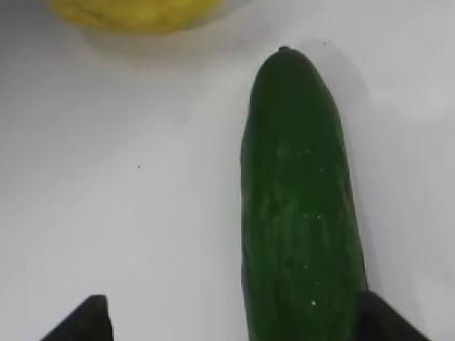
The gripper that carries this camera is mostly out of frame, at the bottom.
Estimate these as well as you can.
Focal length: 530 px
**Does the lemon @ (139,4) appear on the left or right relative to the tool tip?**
From what I can see, left.

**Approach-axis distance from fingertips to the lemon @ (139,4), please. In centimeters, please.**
9.0 cm in the pointing direction.

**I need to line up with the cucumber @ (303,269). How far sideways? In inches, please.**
Just about 0.9 in right.

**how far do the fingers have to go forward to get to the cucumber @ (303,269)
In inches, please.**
1.6 in more.

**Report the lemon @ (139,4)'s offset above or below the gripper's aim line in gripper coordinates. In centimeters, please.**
It's 6.4 cm up in the gripper's frame.

